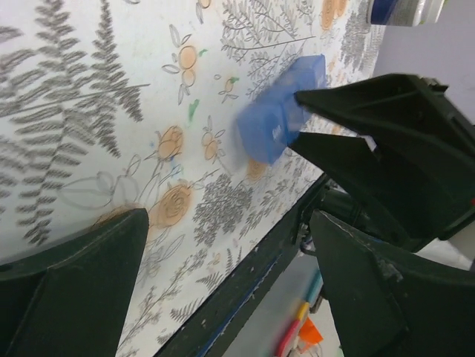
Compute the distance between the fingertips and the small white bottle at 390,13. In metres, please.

0.413 m.

